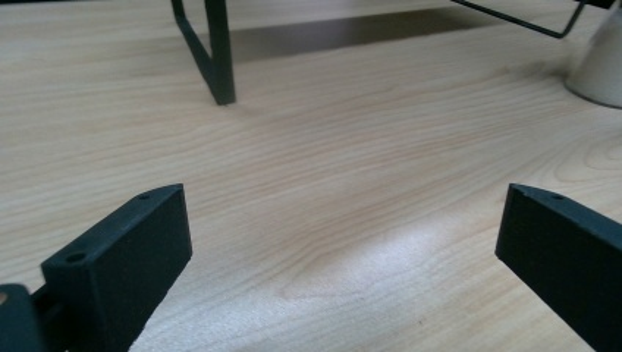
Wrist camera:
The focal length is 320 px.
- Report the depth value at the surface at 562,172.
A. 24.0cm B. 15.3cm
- A. 24.0cm
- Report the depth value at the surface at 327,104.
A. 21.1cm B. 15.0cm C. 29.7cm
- C. 29.7cm
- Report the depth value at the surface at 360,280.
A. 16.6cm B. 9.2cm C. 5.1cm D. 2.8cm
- A. 16.6cm
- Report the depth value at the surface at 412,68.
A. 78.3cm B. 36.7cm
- B. 36.7cm
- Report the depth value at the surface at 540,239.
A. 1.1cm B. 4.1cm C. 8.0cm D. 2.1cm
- C. 8.0cm
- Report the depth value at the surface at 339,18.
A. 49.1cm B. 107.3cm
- A. 49.1cm
